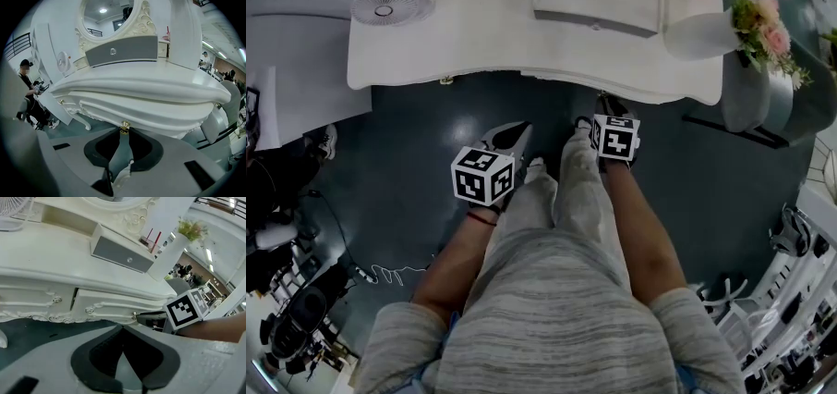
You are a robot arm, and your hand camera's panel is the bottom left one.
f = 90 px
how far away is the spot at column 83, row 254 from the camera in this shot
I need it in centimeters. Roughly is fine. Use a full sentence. The spot at column 83, row 254 is at a depth of 23 cm.
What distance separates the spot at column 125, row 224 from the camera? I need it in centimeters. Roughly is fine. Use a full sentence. Looking through the camera, the spot at column 125, row 224 is about 43 cm away.
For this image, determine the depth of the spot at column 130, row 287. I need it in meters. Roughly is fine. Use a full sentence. The depth of the spot at column 130, row 287 is 0.25 m.
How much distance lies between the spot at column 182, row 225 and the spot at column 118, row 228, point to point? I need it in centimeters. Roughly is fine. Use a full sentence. The vector from the spot at column 182, row 225 to the spot at column 118, row 228 has a length of 35 cm.
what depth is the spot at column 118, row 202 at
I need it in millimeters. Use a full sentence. The spot at column 118, row 202 appears at a camera distance of 317 mm.
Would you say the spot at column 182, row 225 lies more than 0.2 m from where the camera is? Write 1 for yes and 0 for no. 1
